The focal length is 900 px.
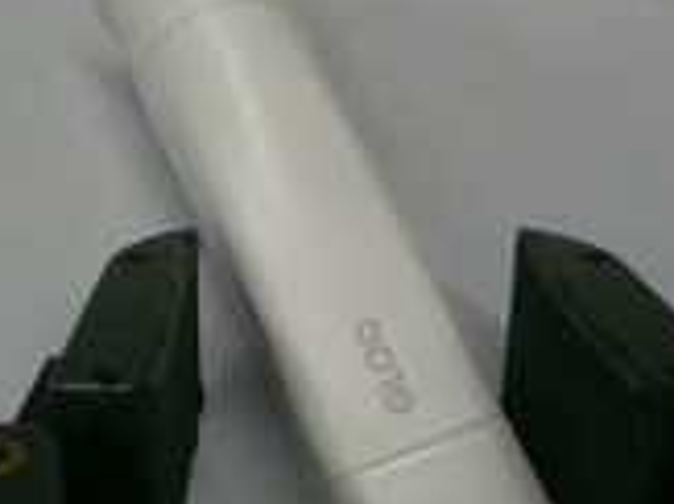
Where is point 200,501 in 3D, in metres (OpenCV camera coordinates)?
(-0.016, 0.029, 0.102)

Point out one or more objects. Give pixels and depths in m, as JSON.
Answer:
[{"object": "white glue stick", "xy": [316, 295], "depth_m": 0.094}]

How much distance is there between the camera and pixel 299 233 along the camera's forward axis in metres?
0.097

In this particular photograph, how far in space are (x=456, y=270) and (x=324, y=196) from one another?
2.8cm

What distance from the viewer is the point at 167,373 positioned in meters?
0.073

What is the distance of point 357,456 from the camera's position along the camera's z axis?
86 mm

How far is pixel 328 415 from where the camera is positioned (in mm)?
89

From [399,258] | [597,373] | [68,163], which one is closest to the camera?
[597,373]

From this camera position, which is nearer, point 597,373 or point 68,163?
point 597,373

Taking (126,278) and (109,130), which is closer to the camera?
(126,278)

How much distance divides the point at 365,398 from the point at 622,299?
2.6 cm

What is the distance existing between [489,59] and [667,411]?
8.2cm

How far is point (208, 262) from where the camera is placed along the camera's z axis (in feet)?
0.364

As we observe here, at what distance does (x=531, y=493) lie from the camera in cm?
7.9

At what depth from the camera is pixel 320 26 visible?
0.461ft

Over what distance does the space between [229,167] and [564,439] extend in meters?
0.047

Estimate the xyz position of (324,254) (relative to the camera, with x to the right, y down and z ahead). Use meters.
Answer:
(-0.001, 0.000, 0.095)

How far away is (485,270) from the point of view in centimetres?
12.0
